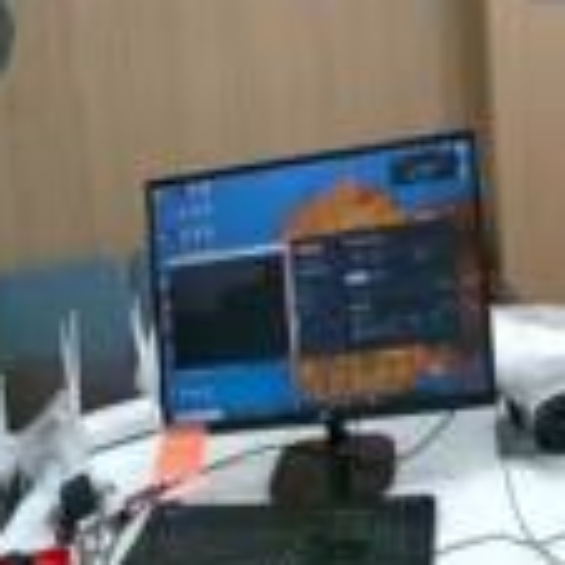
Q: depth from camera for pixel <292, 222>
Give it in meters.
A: 1.11
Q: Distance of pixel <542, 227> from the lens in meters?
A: 2.54
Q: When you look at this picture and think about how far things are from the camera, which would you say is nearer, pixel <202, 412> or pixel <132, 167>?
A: pixel <202, 412>
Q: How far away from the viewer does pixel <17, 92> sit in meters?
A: 2.84
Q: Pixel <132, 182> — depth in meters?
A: 2.88
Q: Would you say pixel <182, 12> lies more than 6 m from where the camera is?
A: no
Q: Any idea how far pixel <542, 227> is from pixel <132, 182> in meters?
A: 1.65
